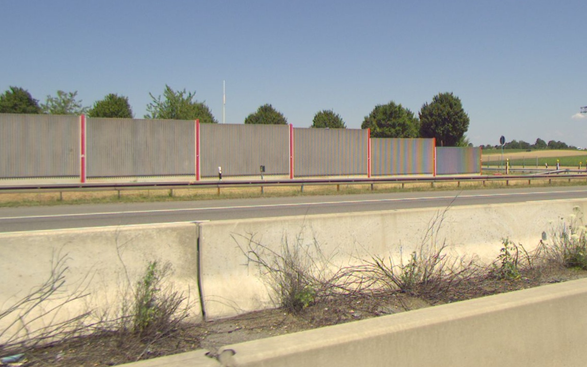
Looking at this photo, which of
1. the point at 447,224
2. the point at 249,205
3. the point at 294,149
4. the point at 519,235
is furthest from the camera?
the point at 294,149

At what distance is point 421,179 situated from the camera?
106 ft

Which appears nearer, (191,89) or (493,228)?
(493,228)

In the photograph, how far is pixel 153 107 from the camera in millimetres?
56795

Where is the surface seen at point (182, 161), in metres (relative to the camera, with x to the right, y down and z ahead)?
(-6.29, -1.26, 29.56)

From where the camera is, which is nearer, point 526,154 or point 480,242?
point 480,242

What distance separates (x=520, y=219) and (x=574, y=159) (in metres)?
53.3

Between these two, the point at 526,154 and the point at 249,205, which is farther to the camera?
the point at 526,154

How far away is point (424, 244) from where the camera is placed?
5682 mm

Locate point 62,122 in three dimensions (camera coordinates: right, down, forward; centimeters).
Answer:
(-1172, -307, 2677)

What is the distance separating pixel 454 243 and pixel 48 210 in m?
12.8

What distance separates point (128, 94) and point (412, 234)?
3012 inches

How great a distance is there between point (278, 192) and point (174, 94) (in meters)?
36.6

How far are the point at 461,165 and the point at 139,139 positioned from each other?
79.4 feet

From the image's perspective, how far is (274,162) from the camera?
105ft

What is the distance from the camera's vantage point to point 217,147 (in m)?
30.4

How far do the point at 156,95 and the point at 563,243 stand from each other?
52.8 meters

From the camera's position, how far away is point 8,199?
18434mm

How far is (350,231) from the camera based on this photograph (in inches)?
210

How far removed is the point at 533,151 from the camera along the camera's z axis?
52630 mm

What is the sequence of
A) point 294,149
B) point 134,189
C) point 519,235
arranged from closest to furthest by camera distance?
point 519,235 → point 134,189 → point 294,149

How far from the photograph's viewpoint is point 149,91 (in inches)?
2142

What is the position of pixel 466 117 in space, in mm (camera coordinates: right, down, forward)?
(24123, -8761, 68029)
